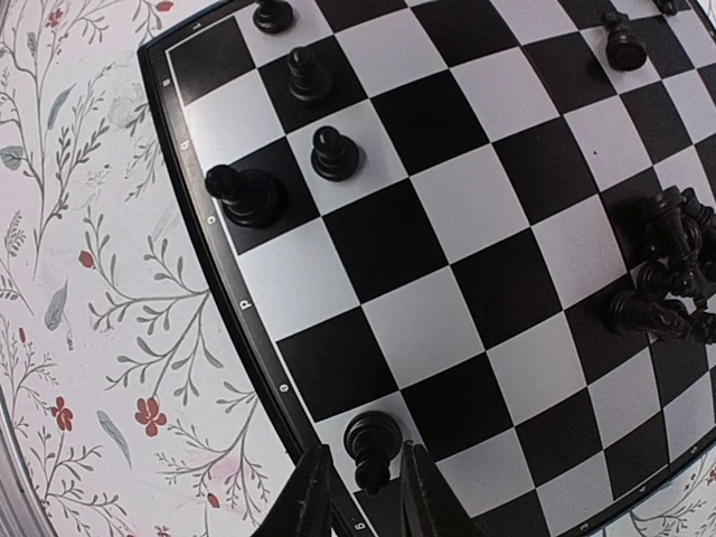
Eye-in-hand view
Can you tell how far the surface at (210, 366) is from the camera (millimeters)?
Approximately 143mm.
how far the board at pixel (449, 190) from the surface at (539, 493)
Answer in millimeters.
Approximately 121mm.
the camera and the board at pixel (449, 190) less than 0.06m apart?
No.
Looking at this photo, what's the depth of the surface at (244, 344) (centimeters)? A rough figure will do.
Approximately 13cm.
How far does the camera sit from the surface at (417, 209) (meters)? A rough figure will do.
Approximately 0.12m.
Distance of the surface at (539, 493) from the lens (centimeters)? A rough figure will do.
Approximately 12cm.
